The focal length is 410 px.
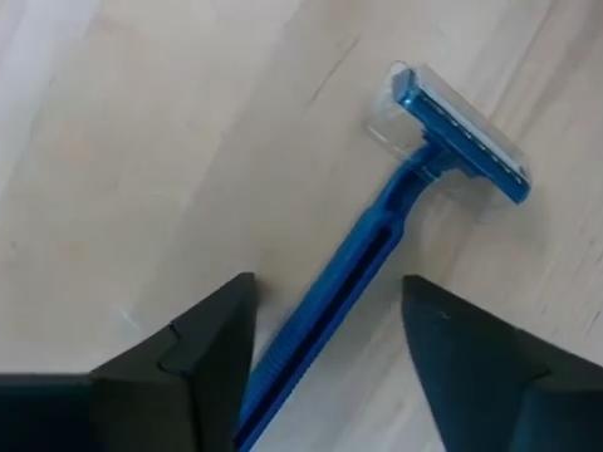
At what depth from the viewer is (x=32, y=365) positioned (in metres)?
0.102

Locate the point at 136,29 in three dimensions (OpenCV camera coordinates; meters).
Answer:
(-0.039, -0.046, 0.095)

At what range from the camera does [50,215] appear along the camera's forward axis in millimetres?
98

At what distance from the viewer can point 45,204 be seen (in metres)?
0.098

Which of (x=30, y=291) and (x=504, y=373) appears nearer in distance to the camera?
(x=504, y=373)

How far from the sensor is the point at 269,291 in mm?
102

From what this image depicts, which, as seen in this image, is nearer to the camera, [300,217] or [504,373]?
[504,373]

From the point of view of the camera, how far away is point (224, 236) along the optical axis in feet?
0.330

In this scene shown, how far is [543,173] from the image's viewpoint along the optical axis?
0.334 feet

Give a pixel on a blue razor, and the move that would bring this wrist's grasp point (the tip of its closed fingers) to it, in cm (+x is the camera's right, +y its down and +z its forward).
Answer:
[392, 232], offset (1.4, -1.9, -1.2)

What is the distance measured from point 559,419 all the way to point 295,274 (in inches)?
2.45

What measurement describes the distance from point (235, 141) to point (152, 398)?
66mm

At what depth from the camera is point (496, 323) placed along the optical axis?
3.04 inches

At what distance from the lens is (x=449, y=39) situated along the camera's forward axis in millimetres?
98

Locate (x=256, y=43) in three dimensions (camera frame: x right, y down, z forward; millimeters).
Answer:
(-11, -43, 96)

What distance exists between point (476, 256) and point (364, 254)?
3.0 centimetres

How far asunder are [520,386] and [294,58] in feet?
0.265

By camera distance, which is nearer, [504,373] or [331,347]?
[504,373]
